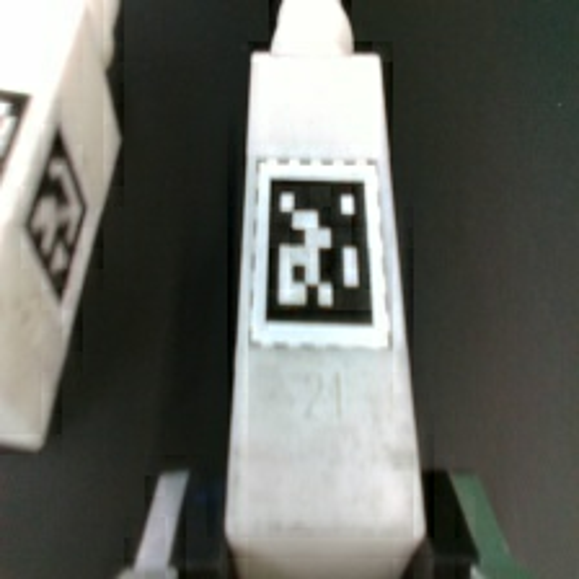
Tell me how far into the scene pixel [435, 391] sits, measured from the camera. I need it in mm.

116 millimetres

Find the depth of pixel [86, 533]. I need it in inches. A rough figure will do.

4 inches

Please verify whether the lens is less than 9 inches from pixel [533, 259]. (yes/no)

yes

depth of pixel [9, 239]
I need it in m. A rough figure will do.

0.09 metres

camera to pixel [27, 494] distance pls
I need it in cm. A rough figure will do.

10 centimetres

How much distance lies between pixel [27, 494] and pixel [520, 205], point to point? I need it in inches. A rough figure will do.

6 inches

